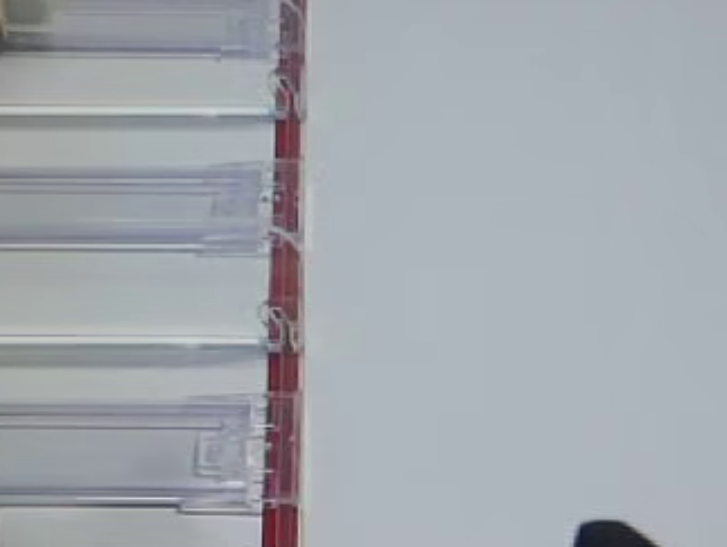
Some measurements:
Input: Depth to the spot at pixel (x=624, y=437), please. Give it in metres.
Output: 0.347 m
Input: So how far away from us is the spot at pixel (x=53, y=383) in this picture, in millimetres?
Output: 351 mm
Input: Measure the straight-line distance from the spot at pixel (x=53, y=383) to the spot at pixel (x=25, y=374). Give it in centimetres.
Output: 1.0 cm
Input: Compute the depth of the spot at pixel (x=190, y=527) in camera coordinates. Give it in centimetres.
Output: 31.9 cm
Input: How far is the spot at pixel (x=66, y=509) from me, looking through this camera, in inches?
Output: 12.6 in
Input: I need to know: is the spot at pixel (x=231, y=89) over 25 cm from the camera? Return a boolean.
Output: True
